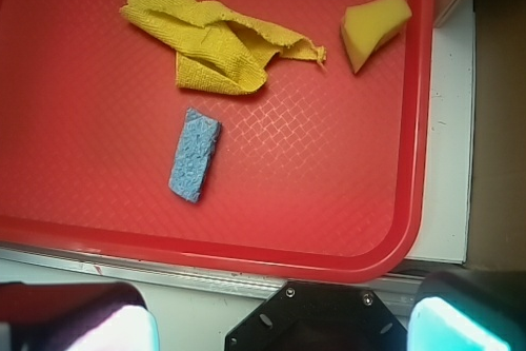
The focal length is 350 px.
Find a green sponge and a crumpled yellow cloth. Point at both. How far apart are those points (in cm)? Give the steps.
Green sponge: pixel (375, 27), depth ≈ 26.5 cm
Crumpled yellow cloth: pixel (209, 39), depth ≈ 26.7 cm
Difference across the image ≈ 12.9 cm
Depth difference = 26.7 − 26.5 = 0.2 cm
Distance = √(difference across the image² + depth difference²) = √(12.9² + 0.2²) = 12.9 cm
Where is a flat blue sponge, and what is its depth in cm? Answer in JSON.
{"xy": [195, 155], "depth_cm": 27.3}
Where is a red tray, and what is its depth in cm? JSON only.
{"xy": [415, 163], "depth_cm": 27.3}
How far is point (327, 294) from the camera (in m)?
0.257
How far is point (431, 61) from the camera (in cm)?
29.6
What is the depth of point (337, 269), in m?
0.269
